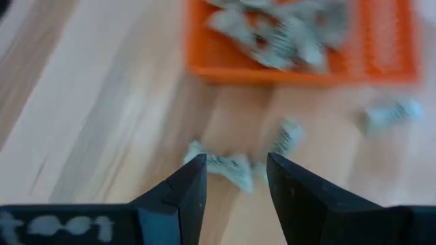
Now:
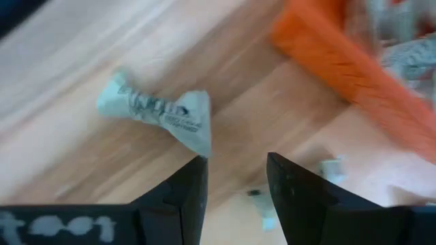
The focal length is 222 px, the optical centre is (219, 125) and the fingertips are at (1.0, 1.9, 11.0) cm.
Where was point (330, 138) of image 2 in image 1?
[277, 110]
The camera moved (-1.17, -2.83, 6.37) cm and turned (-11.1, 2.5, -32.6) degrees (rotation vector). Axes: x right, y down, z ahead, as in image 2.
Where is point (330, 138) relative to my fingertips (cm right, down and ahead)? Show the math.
Match in image 1: (277, 110)
Lens distortion: small
With the camera's turn undone = (277, 110) rotated by (11.1, -2.5, 32.6) degrees = (279, 100)
Parallax in x = 279 - 330 = -51 px
Pixels from centre = 279 - 219 = 60 px
Depth = (focal length × move right - pixels from centre × move ahead) / parallax = (222 × (-1.17) - 60 × 6.37) / (-51) = (-259.74 - 382.2) / (-51) = -641.94 / (-51) = 12.6 cm
Right of the camera = (x - centre x) × depth / focal length = (330 - 219) × 12.6 / 222 = 6.3 cm
Down from the camera = (y - centre y) × depth / focal length = (138 - 125) × 12.6 / 222 = 0.7 cm
Offset = (right, down, depth) - fingertips = (6.3, 0.7, 12.6) - (1.0, 1.9, 11.0) = (5.3, -1.2, 1.6) cm
Would closing now pinch that exact spot? no
